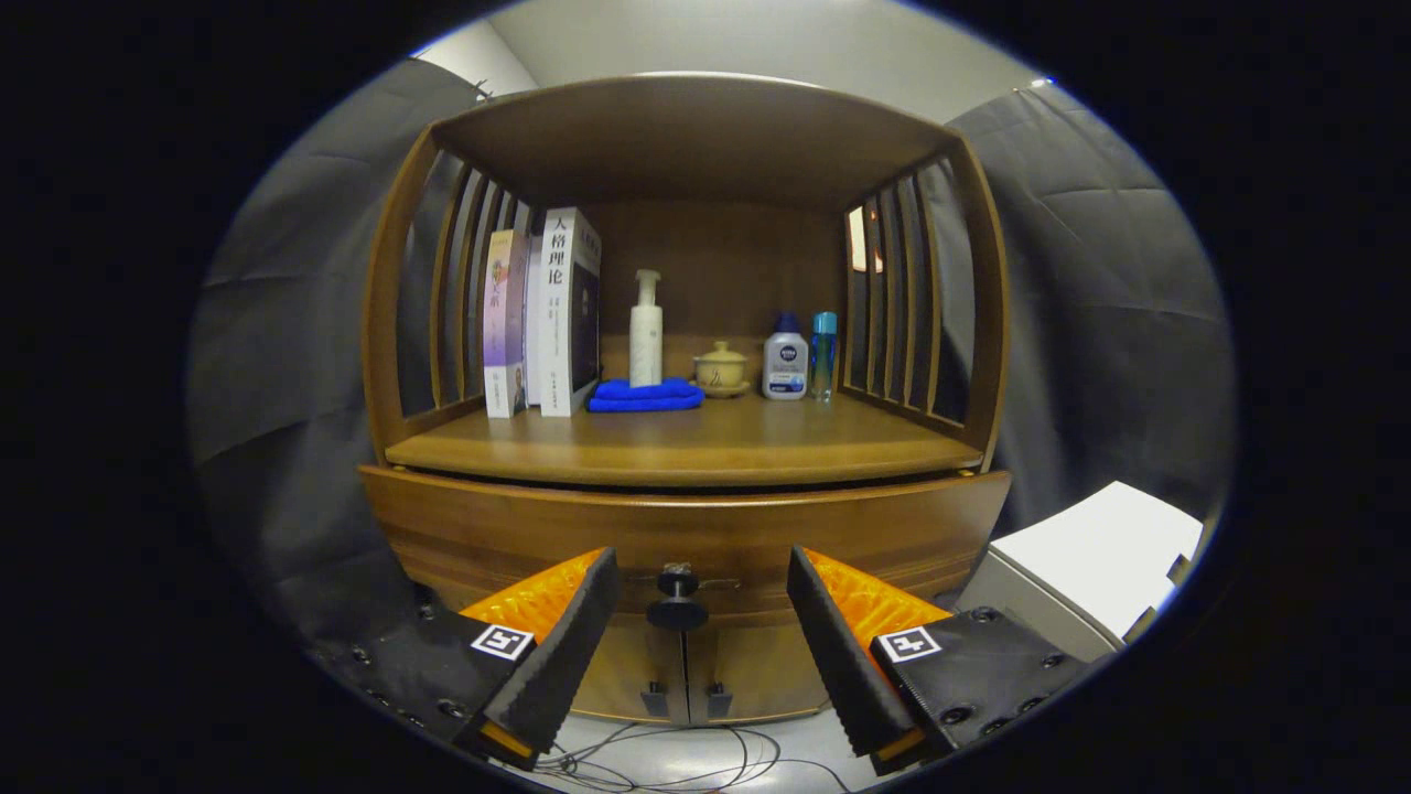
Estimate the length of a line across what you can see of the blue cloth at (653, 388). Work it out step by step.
Actual size ≈ 12.1 cm
Opposite edges: (595, 390), (698, 388)
Size in the image = sqrt((698 - 595)^2 + (390 - 388)^2) = 103 px
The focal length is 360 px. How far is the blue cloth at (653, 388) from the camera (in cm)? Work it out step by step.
Distance = focal length * actual size / size in the image = 360 * 12.1 / 103 = 42.3 cm
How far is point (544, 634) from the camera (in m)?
0.074
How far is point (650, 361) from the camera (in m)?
0.465
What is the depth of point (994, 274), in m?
0.220
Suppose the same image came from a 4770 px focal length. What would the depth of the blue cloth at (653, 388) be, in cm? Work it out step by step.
Distance = focal length * actual size / size in the image = 4770 * 12.1 / 103 = 560.4 cm
